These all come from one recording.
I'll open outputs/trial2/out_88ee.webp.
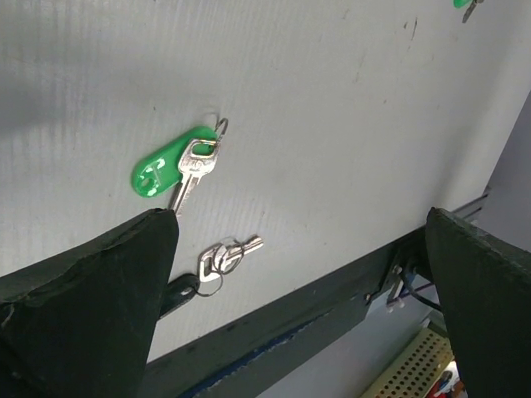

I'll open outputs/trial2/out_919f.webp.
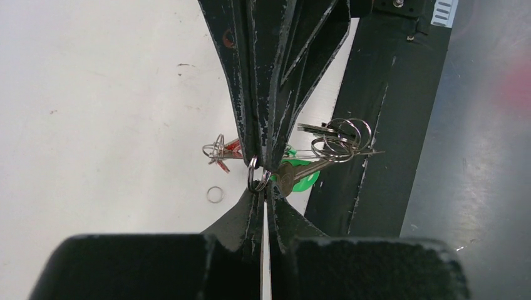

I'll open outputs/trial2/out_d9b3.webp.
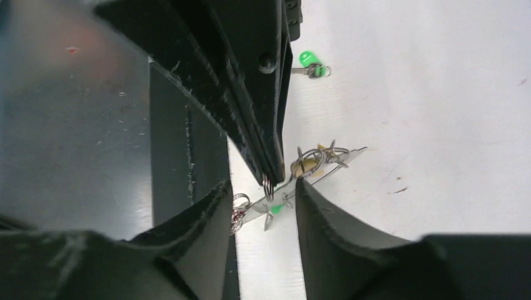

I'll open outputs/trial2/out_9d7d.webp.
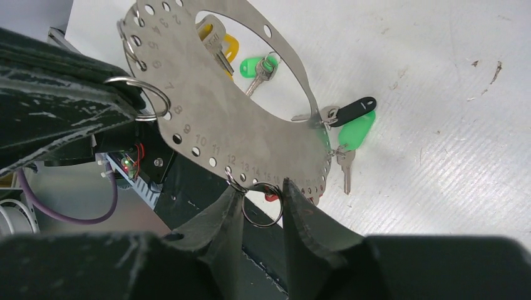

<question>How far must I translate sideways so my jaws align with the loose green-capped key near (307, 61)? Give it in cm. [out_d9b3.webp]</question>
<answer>6.3cm to the right</answer>
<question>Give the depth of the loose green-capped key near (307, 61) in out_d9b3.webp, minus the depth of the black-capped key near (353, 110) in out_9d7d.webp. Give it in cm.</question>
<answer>14.7cm</answer>
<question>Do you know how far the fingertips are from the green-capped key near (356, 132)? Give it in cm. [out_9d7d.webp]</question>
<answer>approx. 15.0cm</answer>
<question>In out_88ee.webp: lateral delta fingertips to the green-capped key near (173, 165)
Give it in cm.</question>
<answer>6.4cm to the left</answer>
